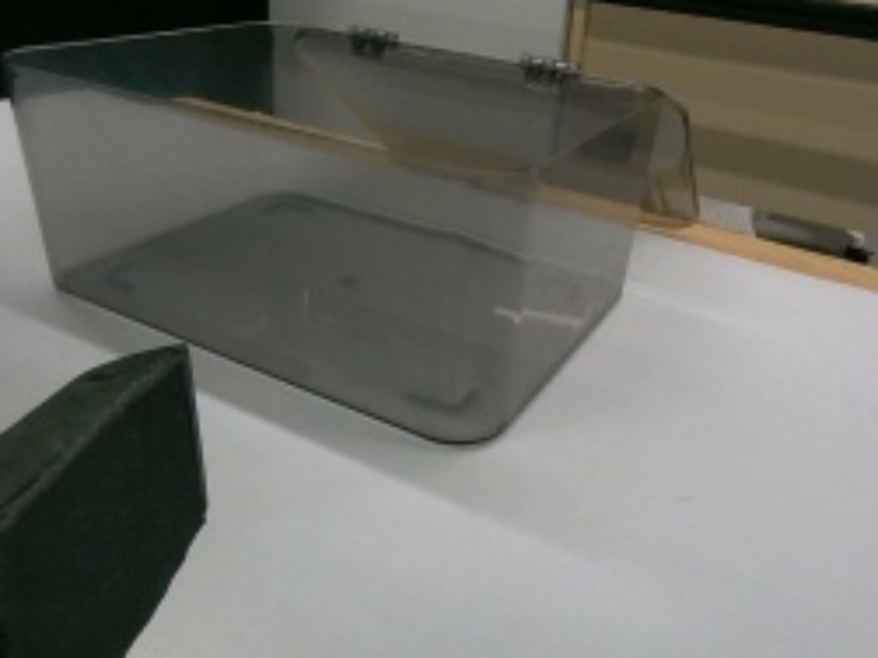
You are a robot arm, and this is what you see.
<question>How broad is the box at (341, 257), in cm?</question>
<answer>around 25.4 cm</answer>
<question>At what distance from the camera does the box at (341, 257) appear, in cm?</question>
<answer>around 24.8 cm</answer>
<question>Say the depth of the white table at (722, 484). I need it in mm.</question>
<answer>around 256 mm</answer>
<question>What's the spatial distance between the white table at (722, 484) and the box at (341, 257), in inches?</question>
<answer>around 5.8 in</answer>
